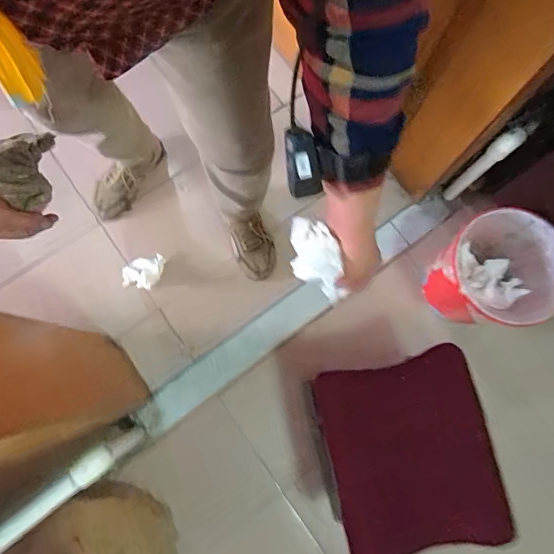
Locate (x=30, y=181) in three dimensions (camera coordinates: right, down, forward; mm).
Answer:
(-264, -103, 466)

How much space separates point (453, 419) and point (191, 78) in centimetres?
68.5

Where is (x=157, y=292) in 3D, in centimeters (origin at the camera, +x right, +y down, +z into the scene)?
(-29.8, 3.6, 109.8)

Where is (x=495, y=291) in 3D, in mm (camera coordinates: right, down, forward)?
(503, 31, 1011)

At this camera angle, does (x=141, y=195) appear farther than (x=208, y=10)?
Yes

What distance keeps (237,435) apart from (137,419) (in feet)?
0.77

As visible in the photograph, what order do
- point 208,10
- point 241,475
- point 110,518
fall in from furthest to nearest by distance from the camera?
point 241,475
point 110,518
point 208,10

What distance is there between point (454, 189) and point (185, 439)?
0.90 meters

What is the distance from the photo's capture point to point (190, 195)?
1159mm

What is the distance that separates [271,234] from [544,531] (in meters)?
1.00

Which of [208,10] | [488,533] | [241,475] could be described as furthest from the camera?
[241,475]

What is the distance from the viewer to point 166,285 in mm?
1105

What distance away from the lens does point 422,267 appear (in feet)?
3.67

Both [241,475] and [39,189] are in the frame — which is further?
[241,475]

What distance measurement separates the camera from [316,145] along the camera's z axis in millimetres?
436

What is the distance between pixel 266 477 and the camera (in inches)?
40.41

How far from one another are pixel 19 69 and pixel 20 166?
0.19m

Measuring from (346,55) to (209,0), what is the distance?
19.7 cm

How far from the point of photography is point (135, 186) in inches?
44.26

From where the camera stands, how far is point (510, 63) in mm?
755

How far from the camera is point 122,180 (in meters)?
1.09

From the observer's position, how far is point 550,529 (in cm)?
109.7

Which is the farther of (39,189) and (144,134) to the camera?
(144,134)
